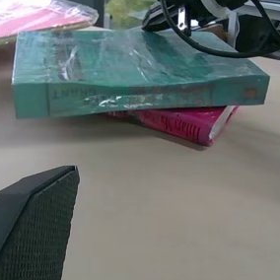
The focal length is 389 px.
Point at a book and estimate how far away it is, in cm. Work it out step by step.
Position in the image: (127, 69)
Opposite edges: (12, 75), (255, 63)
Size in pixels = sqrt((255 - 12)^2 + (75 - 63)^2) = 243 px
True size: about 23.3 cm
Distance from the camera = focal length * true size / size in pixels = 389 * 23.3 / 243 = 37.3 cm
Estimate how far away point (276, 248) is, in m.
0.26
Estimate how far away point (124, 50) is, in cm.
41.8
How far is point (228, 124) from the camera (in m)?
0.42
